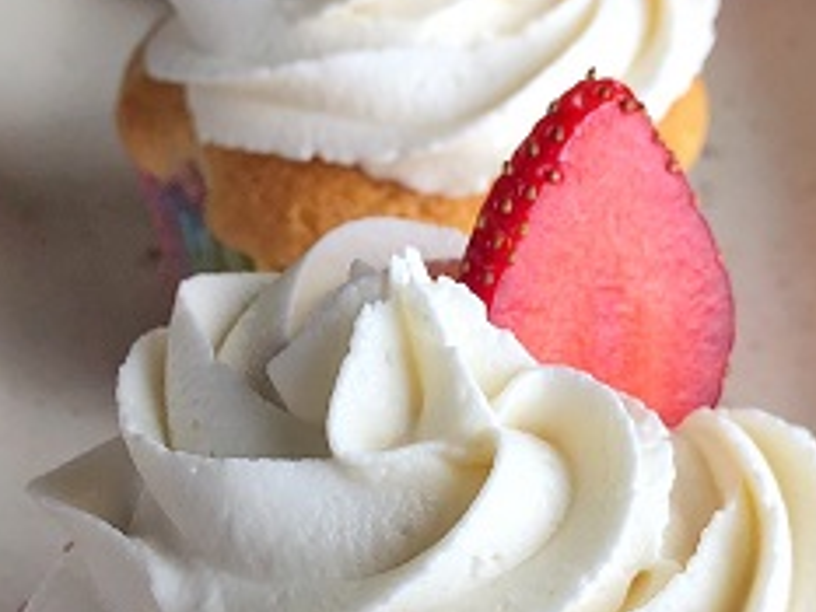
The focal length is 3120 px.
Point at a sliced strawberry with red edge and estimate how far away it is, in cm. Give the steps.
Location: (607, 257)
Edges: (544, 117), (684, 414)
Apparent span = √((684 - 544)² + (414 - 117)²) = 328 px
True span ≈ 3.0 cm
Depth = focal length · true span / apparent span = 3120 · 3.0 / 328 = 28.5 cm
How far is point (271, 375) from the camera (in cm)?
27.4
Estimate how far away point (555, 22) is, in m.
0.340
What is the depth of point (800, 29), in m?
0.386
